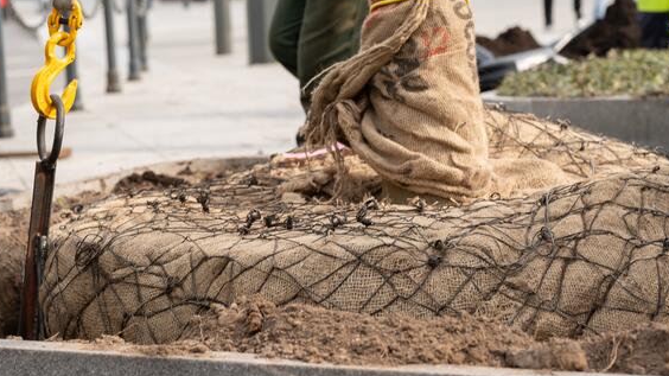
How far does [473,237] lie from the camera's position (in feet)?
22.5

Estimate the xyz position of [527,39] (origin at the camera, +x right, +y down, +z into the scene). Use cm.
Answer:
(150, -115, 2190)

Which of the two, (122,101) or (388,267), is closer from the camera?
(388,267)

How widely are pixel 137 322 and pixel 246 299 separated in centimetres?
60

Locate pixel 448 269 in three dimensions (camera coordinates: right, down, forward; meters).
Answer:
(0.27, 0.19, 6.68)

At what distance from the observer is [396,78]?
8216mm

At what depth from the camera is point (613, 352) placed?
221 inches

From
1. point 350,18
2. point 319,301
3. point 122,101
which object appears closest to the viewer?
point 319,301

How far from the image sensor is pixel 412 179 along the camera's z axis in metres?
8.11

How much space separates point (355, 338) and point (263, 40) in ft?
76.1

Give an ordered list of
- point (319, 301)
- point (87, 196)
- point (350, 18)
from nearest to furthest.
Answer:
point (319, 301), point (87, 196), point (350, 18)

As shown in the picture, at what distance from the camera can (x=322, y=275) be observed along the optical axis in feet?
22.5

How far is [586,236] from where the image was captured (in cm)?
677

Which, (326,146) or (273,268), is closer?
(273,268)

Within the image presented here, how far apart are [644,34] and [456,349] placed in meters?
13.2

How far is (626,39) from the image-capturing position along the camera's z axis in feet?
68.3

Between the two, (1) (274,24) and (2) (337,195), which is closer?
(2) (337,195)

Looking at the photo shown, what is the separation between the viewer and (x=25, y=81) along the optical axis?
94.8 ft

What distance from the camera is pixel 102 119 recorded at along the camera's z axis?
2062 centimetres

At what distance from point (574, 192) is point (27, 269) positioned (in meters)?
1.42

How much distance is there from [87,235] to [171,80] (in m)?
19.5

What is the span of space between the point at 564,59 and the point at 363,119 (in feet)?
35.9

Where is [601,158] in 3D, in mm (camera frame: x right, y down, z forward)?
(902, -100, 9515)
